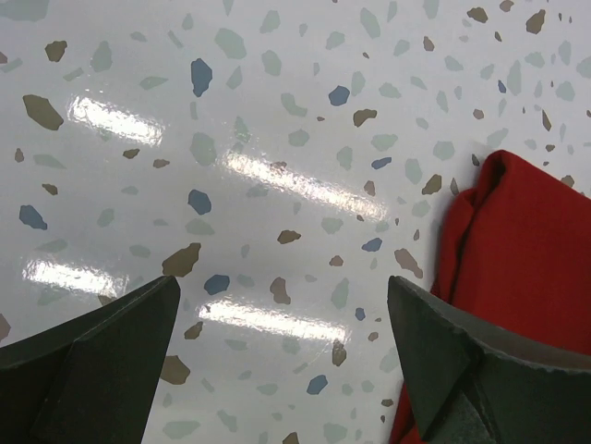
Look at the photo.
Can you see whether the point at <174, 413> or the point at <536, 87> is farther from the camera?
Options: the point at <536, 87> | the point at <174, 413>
the point at <536, 87>
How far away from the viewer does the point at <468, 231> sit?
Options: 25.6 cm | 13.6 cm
25.6 cm
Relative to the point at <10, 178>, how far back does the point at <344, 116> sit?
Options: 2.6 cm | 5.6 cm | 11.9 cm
5.6 cm
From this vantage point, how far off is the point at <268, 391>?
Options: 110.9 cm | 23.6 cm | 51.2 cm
23.6 cm
